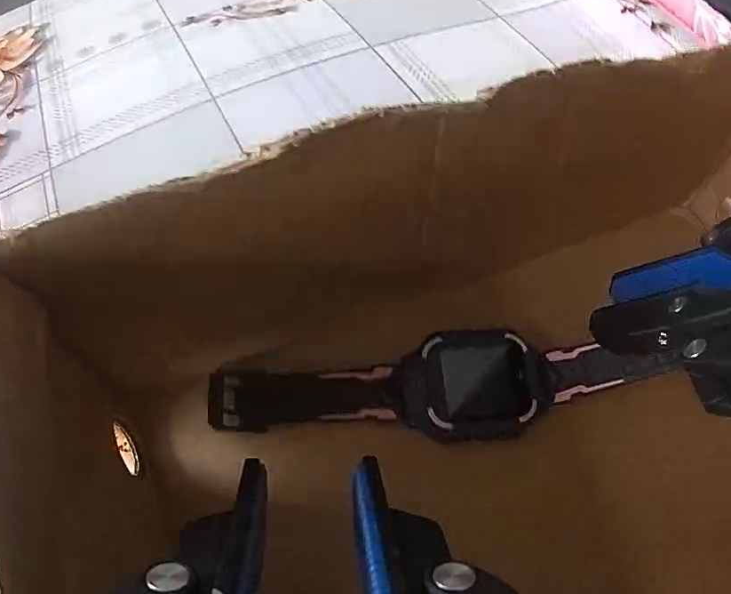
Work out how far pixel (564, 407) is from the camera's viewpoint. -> About 8.0 in
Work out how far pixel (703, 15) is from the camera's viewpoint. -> About 13.3 in
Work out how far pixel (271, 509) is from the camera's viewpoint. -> About 7.1 in
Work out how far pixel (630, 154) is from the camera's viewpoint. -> About 7.2 in
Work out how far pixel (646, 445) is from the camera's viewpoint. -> About 7.7 in
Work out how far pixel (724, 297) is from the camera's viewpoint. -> About 4.7 in
